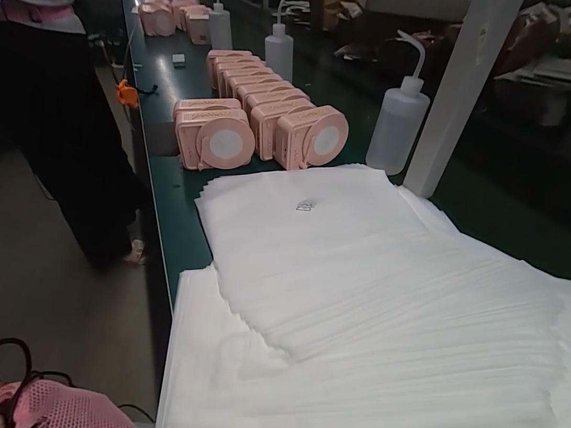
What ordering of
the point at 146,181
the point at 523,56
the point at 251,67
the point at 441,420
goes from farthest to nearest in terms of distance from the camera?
the point at 146,181, the point at 523,56, the point at 251,67, the point at 441,420

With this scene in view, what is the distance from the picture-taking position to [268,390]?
273mm

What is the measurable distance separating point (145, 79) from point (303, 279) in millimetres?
1437

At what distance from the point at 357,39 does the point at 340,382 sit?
4.082ft

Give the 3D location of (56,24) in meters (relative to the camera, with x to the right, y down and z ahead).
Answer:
(-0.556, -0.460, 0.728)

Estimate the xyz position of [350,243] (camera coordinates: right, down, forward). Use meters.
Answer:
(0.090, 0.041, 0.419)

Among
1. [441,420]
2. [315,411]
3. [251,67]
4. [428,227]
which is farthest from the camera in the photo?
[251,67]

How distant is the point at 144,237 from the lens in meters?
1.31

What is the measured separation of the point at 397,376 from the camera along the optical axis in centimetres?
25.6

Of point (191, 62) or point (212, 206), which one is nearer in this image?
point (212, 206)

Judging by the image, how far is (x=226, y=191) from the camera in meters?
0.52

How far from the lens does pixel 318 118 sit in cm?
52.7

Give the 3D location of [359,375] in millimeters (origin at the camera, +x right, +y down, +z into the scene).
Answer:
(65, 142, 264)

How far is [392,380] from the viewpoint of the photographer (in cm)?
25.5

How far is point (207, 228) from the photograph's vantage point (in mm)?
443

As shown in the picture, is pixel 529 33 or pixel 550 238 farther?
pixel 529 33

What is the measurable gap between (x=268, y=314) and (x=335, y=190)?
267 mm

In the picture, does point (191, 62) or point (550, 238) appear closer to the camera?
point (550, 238)

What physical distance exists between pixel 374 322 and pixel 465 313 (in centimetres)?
9.0

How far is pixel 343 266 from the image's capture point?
15.21 inches

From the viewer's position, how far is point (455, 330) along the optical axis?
0.927 ft

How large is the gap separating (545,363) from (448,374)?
77 millimetres

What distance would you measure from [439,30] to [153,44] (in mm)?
1131
